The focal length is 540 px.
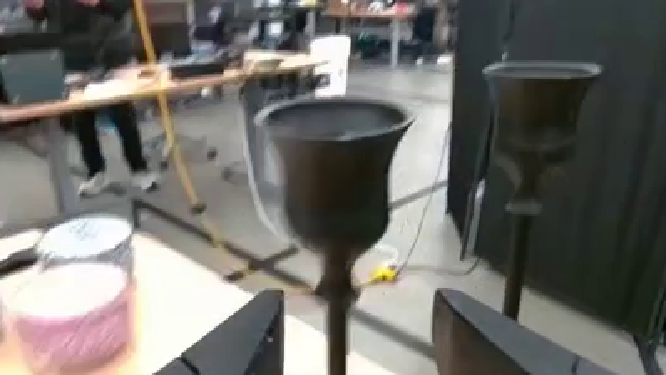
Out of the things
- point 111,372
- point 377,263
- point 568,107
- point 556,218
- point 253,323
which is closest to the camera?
point 253,323

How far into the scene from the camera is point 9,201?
305.6cm

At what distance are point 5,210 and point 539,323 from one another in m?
2.785

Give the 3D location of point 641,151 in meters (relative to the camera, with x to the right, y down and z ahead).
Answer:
(1.021, -0.116, 1.845)

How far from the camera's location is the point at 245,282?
2.398 m

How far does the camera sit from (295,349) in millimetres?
305

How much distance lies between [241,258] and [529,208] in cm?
250.3

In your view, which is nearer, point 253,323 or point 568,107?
point 253,323

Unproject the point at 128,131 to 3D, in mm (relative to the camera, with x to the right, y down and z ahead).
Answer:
(-1242, -336, 3217)

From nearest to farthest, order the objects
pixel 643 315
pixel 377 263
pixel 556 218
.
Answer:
1. pixel 643 315
2. pixel 556 218
3. pixel 377 263

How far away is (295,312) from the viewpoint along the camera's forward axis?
214.6cm

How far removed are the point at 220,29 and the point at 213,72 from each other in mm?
788

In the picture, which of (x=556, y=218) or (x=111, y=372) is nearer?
(x=111, y=372)

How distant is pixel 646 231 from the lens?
6.123 feet

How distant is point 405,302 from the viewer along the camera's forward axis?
2.223m

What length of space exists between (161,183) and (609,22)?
272.2 centimetres

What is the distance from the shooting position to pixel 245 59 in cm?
325.1

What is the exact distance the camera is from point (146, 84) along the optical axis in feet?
8.301

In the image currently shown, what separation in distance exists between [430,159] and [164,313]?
377.0 cm

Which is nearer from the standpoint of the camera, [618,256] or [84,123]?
[618,256]

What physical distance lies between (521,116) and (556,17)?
82.87 inches

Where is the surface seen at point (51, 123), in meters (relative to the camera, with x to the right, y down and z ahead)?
(-1.334, -0.303, 2.490)

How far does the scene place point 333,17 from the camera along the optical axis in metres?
5.935
